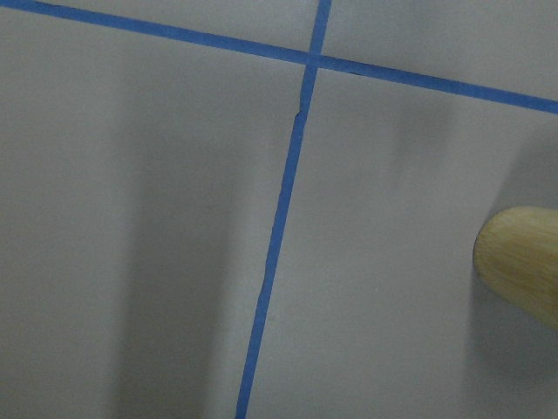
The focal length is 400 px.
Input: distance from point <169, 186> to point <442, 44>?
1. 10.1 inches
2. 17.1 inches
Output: 1
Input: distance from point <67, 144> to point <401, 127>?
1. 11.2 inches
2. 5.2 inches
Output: 1
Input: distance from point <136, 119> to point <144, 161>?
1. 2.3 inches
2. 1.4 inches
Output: 2
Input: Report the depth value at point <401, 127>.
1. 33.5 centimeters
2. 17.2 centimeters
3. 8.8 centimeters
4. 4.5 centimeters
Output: 1
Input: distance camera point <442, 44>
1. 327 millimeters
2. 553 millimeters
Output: 1
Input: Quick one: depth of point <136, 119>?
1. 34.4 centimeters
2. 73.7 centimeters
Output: 1
